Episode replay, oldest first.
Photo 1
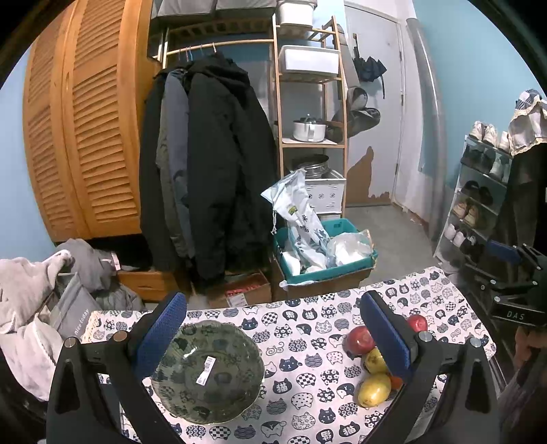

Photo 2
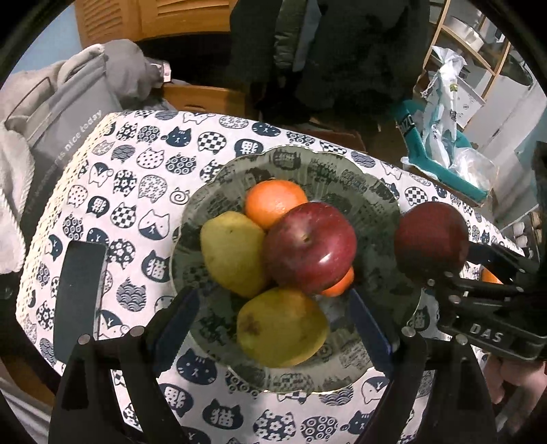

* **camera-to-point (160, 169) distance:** 239mm
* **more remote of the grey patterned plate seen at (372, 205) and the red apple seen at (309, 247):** the grey patterned plate
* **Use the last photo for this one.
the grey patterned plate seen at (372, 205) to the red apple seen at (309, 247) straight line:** 142mm
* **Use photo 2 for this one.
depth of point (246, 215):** 197mm
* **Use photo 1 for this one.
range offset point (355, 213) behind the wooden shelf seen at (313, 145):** 965mm
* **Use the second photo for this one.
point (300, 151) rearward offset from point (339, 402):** 94mm
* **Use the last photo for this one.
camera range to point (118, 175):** 226mm
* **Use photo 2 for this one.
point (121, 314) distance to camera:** 172mm
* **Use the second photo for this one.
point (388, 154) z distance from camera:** 485mm
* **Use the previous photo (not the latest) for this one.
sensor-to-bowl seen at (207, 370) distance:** 369mm
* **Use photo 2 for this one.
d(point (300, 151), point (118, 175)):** 251mm
